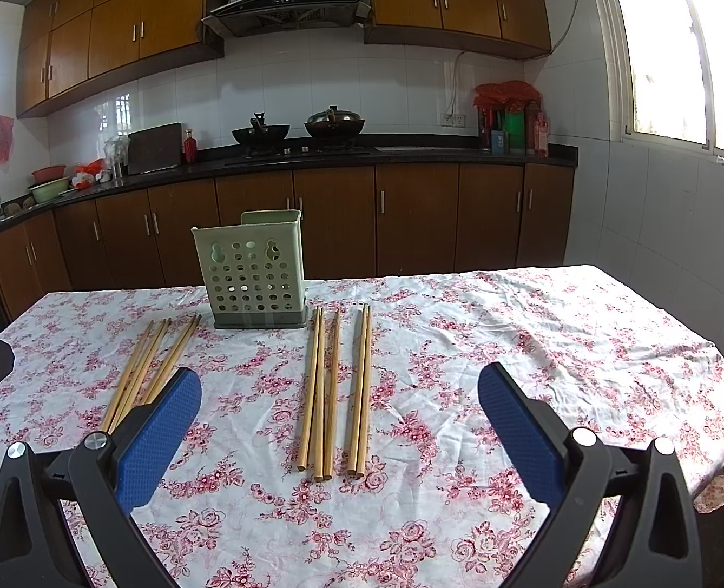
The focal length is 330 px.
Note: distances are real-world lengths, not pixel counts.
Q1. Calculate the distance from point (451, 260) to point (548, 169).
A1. around 76 cm

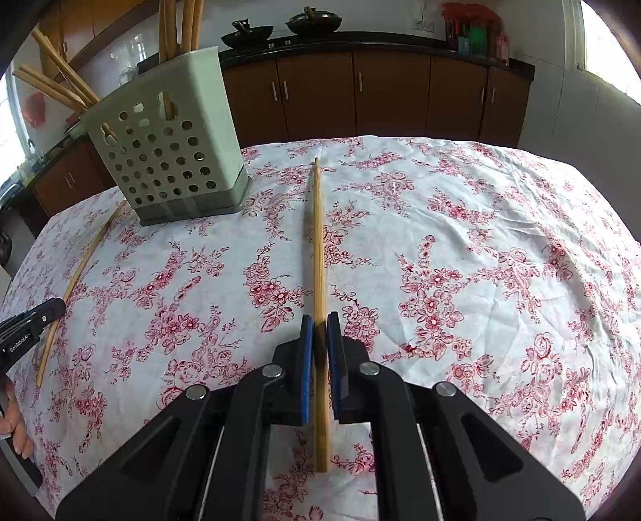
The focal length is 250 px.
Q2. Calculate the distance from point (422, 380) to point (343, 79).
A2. around 133 cm

